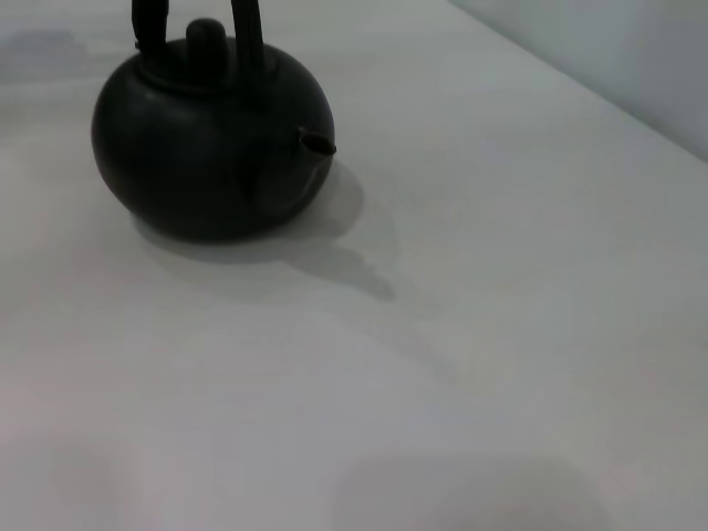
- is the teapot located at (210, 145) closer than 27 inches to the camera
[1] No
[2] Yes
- 2
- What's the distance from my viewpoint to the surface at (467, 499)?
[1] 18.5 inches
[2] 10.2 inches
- 2
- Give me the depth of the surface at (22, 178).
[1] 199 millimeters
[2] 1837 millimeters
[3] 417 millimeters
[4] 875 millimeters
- 3
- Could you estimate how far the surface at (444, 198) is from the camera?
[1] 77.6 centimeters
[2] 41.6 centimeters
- 2
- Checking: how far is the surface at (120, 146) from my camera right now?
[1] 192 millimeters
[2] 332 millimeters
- 2
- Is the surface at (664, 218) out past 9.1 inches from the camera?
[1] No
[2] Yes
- 2
